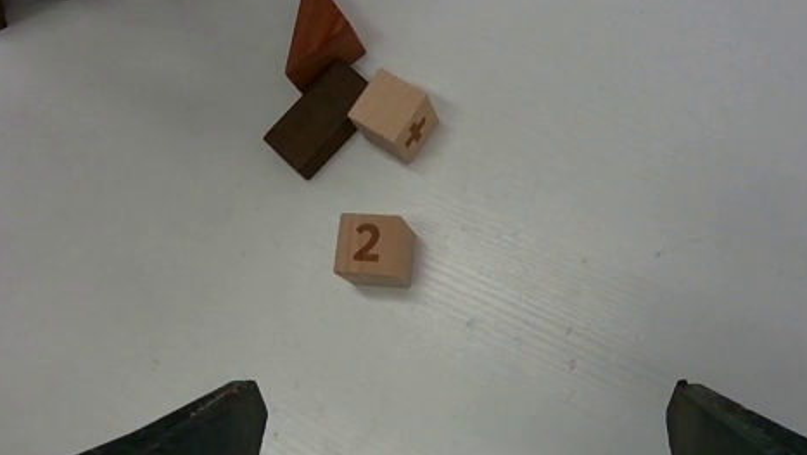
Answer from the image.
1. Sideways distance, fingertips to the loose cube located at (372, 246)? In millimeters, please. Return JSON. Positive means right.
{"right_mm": -43}
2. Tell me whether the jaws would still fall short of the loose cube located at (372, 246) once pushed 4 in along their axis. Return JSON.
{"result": true}
